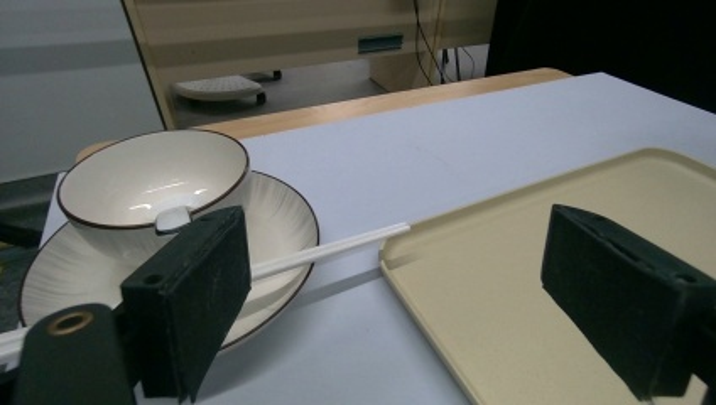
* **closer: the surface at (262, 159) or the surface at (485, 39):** The surface at (262, 159)
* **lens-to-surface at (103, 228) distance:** 0.199 m
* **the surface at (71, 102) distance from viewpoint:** 1.108 m
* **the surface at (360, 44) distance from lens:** 1.505 m
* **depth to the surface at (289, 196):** 0.299 m
